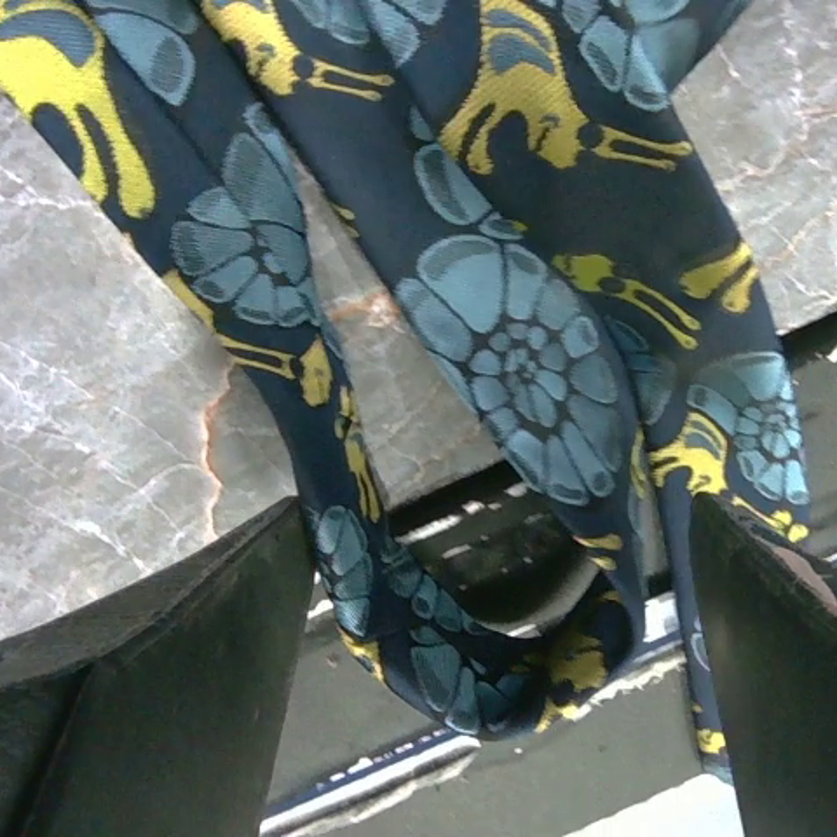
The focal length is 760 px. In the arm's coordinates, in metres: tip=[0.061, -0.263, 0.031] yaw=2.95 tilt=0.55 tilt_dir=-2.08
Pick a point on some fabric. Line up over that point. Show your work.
Fabric: pixel (473, 117)
Going straight down, the gripper lands at: (478, 465)
Gap right in the image ≈ -0.003 m
Gap up in the image ≈ 0.073 m
Image right, in the arm's axes = (cos(yaw), sin(yaw)) = (cos(2.95), sin(2.95)) = (-0.982, 0.190)
Image up, in the arm's axes = (-sin(yaw), cos(yaw)) = (-0.190, -0.982)
Move = gap right × image right + gap up × image up = -0.003 × (-0.982, 0.190) + 0.073 × (-0.190, -0.982) = (-0.011, -0.072) m
New position = tip + move = (0.061, -0.263) + (-0.011, -0.072) = (0.050, -0.335) m
Length of the move = √((-0.011)² + (-0.072)²) = 0.073 m
Lined up to begin with (within 0.02 m)? 0.073 ≥ 0.02, so no
